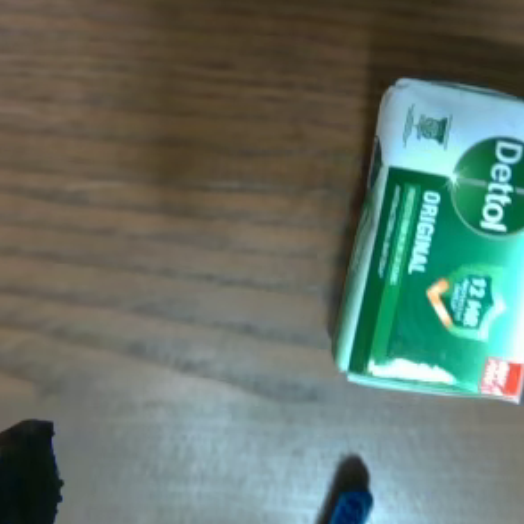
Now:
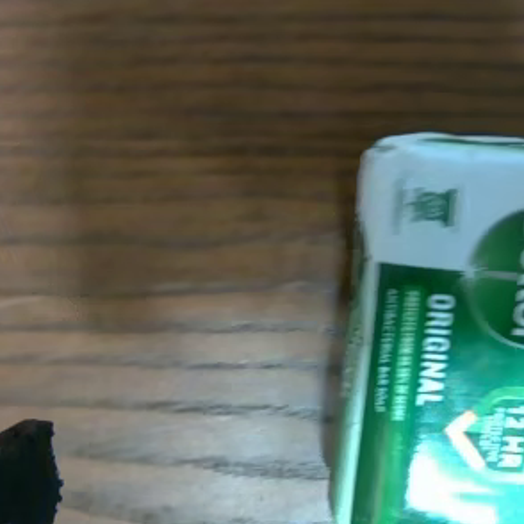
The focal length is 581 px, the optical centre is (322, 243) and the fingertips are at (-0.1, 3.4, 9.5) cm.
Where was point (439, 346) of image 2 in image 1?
[427, 230]
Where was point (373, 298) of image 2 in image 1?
[383, 192]
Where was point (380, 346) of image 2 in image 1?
[385, 227]
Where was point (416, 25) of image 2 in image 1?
[428, 6]
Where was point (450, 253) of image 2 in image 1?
[441, 163]
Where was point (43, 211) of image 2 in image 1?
[135, 116]
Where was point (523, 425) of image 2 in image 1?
[481, 294]
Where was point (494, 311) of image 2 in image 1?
[468, 207]
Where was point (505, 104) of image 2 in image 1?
[488, 71]
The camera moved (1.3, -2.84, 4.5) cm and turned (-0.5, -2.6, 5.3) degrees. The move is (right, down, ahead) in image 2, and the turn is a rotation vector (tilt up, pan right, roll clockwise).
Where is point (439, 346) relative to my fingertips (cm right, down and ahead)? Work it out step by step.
Match in image 1: (427, 230)
Lens distortion: small
Without the rotation = (427, 230) rotated by (0.5, 2.6, -5.3) degrees = (453, 214)
Shift in y = 214 - 346 = -132 px
Pixels from centre = 214 - 243 = -29 px
Depth = (focal length × move down - pixels from centre × move ahead) / shift = (581 × (-2.84) - (-29) × 4.5) / (-132) = (-1650.04 - (-130.5)) / (-132) = -1519.54 / (-132) = 11.5 cm
Right of the camera = (x - centre x) × depth / focal length = (439 - 322) × 11.5 / 581 = 2.3 cm
Down from the camera = (y - centre y) × depth / focal length = (346 - 243) × 11.5 / 581 = 2.0 cm
Offset = (right, down, depth) - fingertips = (2.3, 2.0, 11.5) - (-0.1, 3.4, 9.5) = (2.4, -1.4, 2.0) cm
Would the fingertips close on that exact spot? no
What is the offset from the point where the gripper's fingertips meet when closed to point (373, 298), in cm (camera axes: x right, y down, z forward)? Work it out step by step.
Match in image 1: (383, 192)
Lens distortion: small
Without the rotation = (383, 192) rotated by (0.5, 2.6, -5.3) degrees = (405, 180)
Shift in y = 180 - 298 = -118 px
Pixels from centre = 180 - 243 = -63 px
Depth = (focal length × move down - pixels from centre × move ahead) / shift = (581 × (-2.84) - (-63) × 4.5) / (-118) = (-1650.04 - (-283.5)) / (-118) = -1366.54 / (-118) = 11.6 cm
Right of the camera = (x - centre x) × depth / focal length = (373 - 322) × 11.6 / 581 = 1.0 cm
Down from the camera = (y - centre y) × depth / focal length = (298 - 243) × 11.6 / 581 = 1.1 cm
Offset = (right, down, depth) - fingertips = (1.0, 1.1, 11.6) - (-0.1, 3.4, 9.5) = (1.1, -2.3, 2.1) cm
Would the fingertips close on that exact spot? no
